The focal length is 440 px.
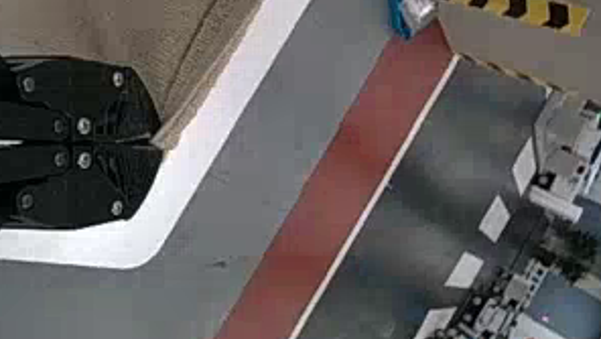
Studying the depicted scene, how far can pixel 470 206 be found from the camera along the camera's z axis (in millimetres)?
5332

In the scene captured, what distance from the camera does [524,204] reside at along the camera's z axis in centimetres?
836.2

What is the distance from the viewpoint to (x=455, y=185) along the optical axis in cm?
453.0

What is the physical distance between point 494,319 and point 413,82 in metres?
7.417

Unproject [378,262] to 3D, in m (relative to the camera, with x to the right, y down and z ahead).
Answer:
(0.682, 0.808, 3.885)

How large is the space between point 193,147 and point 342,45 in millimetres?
1707

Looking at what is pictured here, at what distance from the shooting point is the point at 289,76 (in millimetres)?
1945

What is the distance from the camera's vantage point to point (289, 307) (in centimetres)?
301.7

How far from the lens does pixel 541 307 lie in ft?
41.438

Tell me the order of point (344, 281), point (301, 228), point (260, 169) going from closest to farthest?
1. point (260, 169)
2. point (301, 228)
3. point (344, 281)

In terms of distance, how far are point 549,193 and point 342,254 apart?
665.1cm

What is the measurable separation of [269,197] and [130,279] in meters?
0.755

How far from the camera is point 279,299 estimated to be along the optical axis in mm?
2847

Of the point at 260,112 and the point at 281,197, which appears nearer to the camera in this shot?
the point at 260,112

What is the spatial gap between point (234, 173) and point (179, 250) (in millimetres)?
407

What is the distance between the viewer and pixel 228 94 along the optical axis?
54.0 centimetres

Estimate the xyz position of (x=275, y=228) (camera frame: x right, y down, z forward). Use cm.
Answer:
(-13.7, 31.8, 244.1)

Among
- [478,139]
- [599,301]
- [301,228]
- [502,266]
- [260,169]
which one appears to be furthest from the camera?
[599,301]

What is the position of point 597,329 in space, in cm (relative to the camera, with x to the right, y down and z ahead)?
(802.2, 431.9, 1193.1)

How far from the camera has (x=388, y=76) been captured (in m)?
2.570

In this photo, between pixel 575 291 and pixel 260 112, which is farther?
pixel 575 291

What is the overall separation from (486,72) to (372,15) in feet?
6.463
